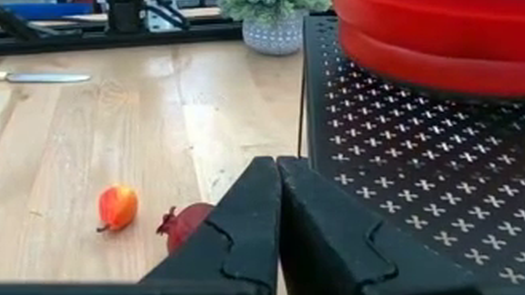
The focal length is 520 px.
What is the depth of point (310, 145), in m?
0.241
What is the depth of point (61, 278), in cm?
34.6
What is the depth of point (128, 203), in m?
0.391
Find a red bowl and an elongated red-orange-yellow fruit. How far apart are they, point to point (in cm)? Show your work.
Red bowl: pixel (469, 27), depth ≈ 23.1 cm
Elongated red-orange-yellow fruit: pixel (118, 198), depth ≈ 39.0 cm
Difference across the image ≈ 21.9 cm
Depth difference = 39.0 − 23.1 = 15.9 cm
Straight-line distance = √(difference across the image² + depth difference²) = √(21.9² + 15.9²) = 27.1 cm
